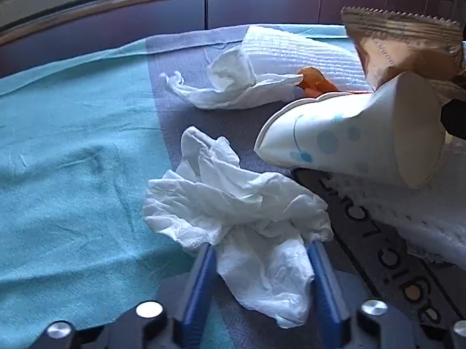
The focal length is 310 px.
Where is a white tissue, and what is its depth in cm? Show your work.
Position in the image: (234, 80)
Endpoints: (229, 50), (239, 108)
Span in pixels = √((239 − 229)² + (108 − 50)²) = 59 px
Real span ≈ 4.2 cm
Distance = focal length × real span / span in pixels = 310 × 4.2 / 59 = 22.1 cm
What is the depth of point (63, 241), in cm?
13.2
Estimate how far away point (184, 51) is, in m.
0.306
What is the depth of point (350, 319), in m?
0.075
